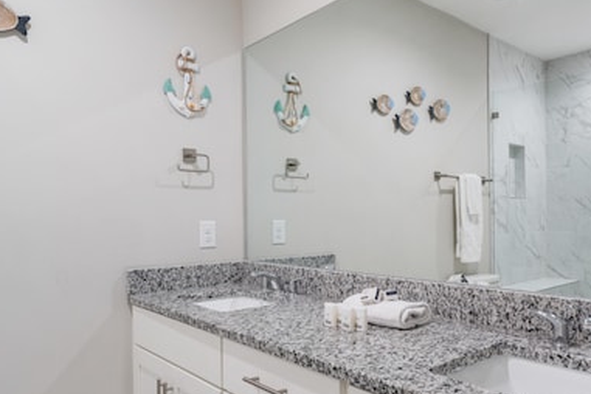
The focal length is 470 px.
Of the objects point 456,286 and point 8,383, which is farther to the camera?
point 8,383

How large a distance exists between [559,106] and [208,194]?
1516mm

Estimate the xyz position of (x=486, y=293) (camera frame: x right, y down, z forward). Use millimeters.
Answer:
(542, 274, 1248)

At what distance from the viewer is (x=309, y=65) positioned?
208 centimetres

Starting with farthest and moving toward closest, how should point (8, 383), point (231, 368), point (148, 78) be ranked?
point (148, 78), point (8, 383), point (231, 368)

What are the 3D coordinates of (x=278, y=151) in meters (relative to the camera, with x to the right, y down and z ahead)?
(-0.07, -0.21, 2.21)

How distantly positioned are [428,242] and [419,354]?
63 centimetres

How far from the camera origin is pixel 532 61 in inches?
48.4

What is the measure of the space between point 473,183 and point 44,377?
168 centimetres

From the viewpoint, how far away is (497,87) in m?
1.36

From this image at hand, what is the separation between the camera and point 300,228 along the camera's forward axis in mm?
2131

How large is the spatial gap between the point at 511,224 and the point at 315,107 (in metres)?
1.06

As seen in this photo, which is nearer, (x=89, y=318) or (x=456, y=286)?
(x=456, y=286)

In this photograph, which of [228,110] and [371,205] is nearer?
[371,205]

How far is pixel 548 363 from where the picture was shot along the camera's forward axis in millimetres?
961

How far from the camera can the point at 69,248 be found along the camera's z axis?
6.13 ft

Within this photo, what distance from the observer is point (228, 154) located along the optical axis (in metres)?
2.26

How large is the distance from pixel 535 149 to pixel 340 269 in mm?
932

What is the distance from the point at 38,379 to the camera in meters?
1.80

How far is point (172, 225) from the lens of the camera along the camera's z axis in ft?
6.87

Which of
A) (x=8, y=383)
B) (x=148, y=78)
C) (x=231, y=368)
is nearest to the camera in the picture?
(x=231, y=368)

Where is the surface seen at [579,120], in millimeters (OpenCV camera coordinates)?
(720, -195, 1104)

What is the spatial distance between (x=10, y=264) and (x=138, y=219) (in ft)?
1.49
